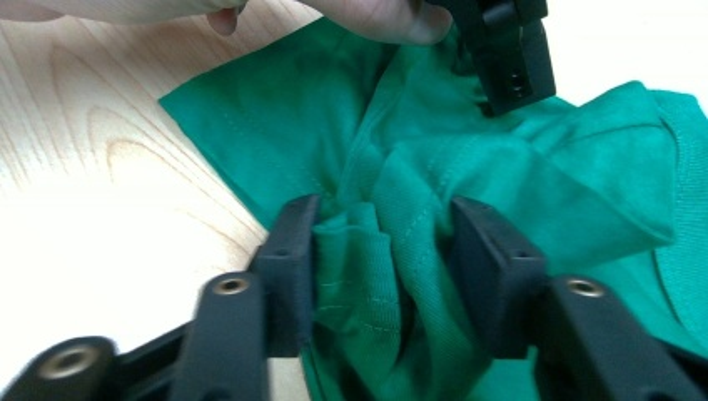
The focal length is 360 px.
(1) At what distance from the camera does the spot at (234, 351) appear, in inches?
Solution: It's about 2.0 inches away.
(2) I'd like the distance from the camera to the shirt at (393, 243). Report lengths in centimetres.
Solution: Estimated at 8.9 centimetres.
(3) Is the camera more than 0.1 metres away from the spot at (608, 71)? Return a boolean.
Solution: true
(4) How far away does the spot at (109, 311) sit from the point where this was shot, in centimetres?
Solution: 9.3 centimetres from the camera.
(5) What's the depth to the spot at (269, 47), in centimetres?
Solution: About 14.0 centimetres from the camera.
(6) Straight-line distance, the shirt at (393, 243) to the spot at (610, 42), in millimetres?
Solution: My estimate is 198 millimetres.
